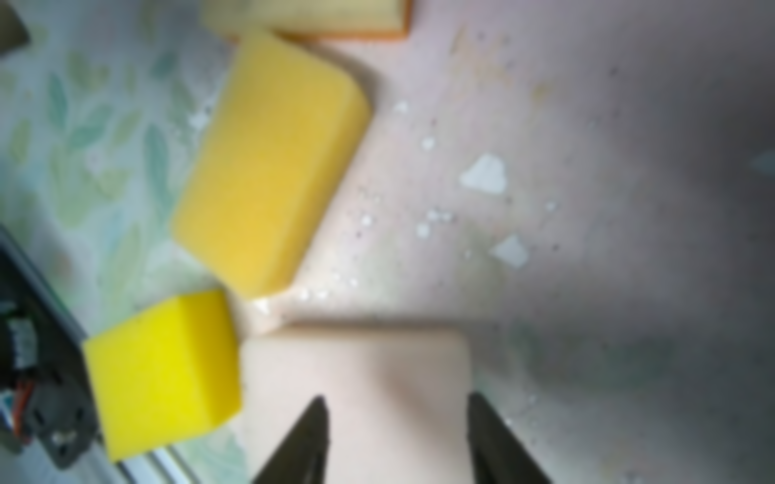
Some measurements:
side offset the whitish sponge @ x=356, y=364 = 15 millimeters to the left
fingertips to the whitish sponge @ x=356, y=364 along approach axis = 26 millimeters
